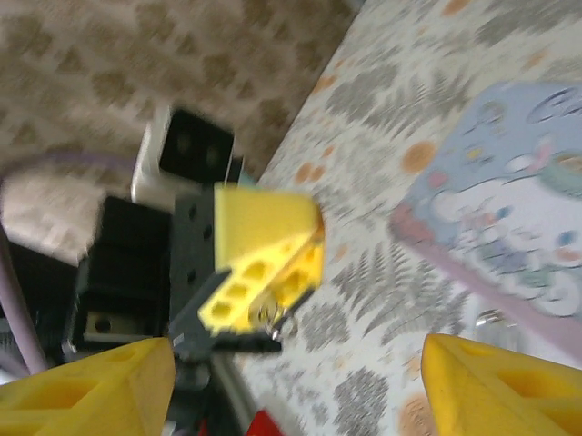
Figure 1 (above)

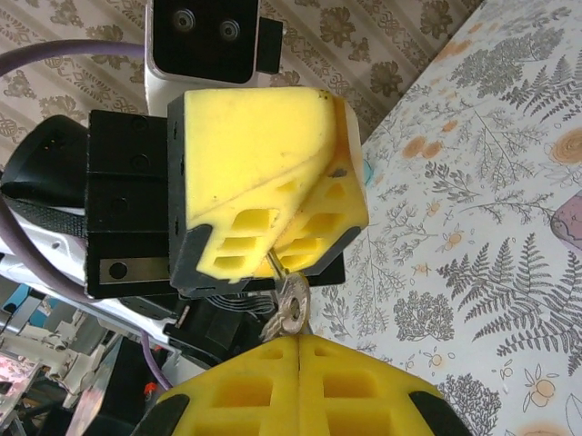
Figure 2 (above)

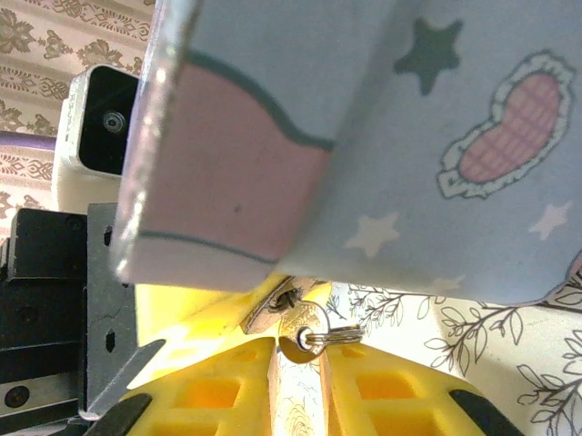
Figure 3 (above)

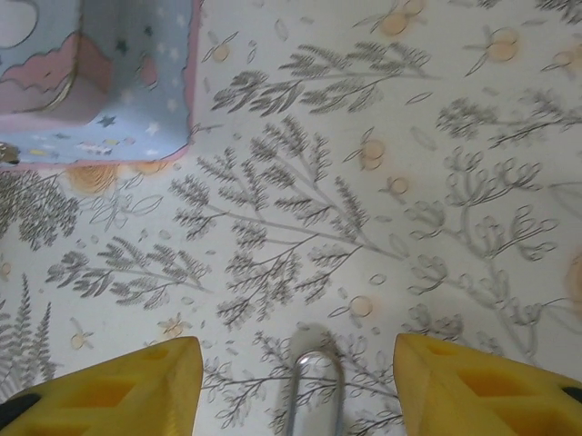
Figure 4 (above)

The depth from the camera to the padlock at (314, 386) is 156 millimeters.
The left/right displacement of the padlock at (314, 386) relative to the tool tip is 8 millimeters right.
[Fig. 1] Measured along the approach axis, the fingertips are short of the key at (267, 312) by 47 millimeters.
